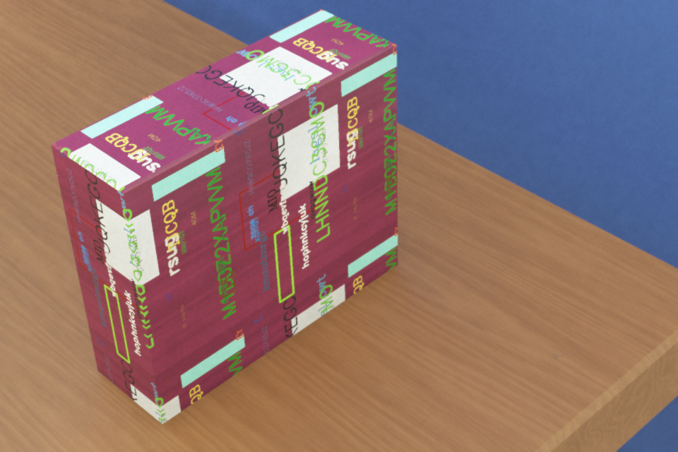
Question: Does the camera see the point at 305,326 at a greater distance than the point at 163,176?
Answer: Yes.

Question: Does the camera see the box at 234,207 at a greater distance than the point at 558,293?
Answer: No.

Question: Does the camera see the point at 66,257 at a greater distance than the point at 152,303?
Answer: Yes.

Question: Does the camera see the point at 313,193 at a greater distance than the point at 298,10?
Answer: No.

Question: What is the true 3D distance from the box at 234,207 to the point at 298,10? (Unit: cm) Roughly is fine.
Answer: 25 cm

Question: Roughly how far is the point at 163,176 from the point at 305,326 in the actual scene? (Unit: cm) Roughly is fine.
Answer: Straight line: 8 cm.

